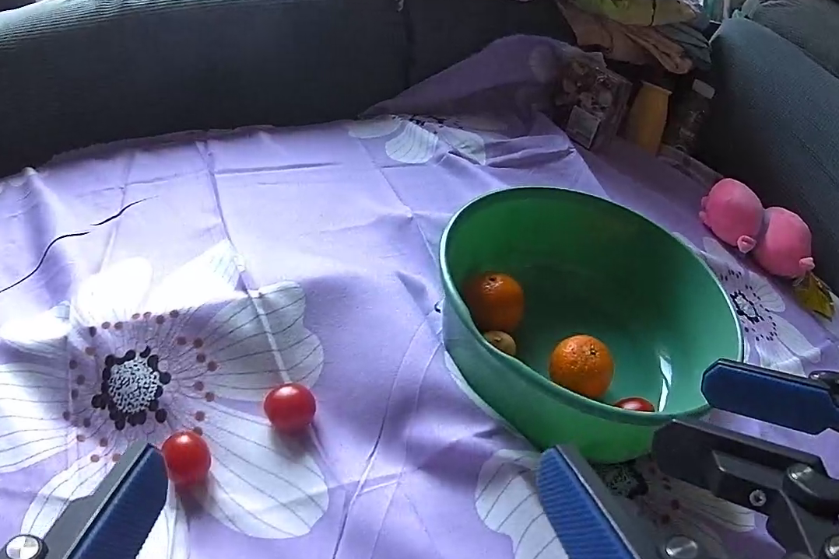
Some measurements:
Input: If the green bowl at (596, 269) were pushed to the left in the image, would it end up nearer the photo's centre?
Output: Yes
Input: Which side edge, left or right, could the red tomato at (289, 406) reach only after the longer sideways trip?
Output: Right
